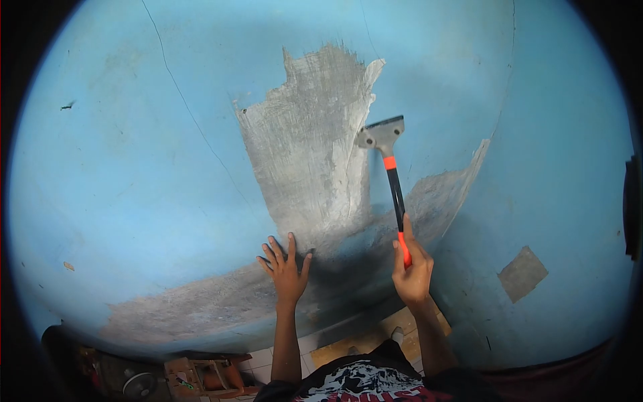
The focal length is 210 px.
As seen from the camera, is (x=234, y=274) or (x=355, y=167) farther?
(x=234, y=274)

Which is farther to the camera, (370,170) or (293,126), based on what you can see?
(370,170)

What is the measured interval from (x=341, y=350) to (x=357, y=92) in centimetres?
155.9

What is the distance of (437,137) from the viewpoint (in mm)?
444

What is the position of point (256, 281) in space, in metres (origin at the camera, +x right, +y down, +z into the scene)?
(-0.211, 0.225, 0.580)

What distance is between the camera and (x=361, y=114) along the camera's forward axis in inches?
12.78

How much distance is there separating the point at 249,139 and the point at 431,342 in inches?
19.66

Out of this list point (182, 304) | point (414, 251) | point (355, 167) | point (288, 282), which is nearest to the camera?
point (414, 251)

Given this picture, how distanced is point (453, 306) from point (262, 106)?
5.585 feet

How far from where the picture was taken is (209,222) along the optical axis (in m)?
0.35

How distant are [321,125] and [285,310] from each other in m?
0.40

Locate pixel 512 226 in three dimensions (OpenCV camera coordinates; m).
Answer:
(0.804, 0.083, 0.606)

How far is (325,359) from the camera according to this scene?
1198 mm

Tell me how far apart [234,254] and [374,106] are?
0.44 metres

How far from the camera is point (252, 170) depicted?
0.32 metres

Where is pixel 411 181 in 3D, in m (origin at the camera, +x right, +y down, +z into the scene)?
(0.241, -0.074, 0.536)

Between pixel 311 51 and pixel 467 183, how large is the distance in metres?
0.82

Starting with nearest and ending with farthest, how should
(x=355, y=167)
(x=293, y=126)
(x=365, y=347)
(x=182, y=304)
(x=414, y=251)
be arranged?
(x=293, y=126) < (x=414, y=251) < (x=355, y=167) < (x=182, y=304) < (x=365, y=347)

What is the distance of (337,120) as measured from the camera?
31.6cm

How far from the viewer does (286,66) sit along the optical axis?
0.728ft

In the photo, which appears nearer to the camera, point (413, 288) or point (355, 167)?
point (413, 288)

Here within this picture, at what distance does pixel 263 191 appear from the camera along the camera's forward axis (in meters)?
0.36

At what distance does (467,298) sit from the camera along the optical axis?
40.96 inches
